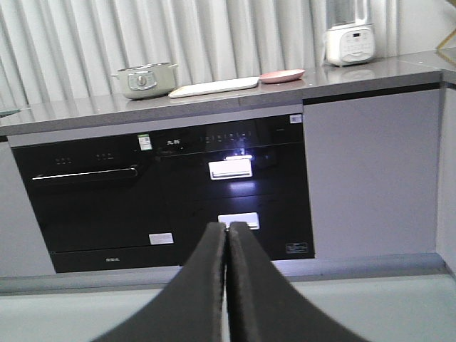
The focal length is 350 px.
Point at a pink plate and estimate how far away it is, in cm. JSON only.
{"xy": [286, 74], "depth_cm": 155.8}
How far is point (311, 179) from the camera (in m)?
1.370
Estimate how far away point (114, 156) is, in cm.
142.1
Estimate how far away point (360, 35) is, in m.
1.557
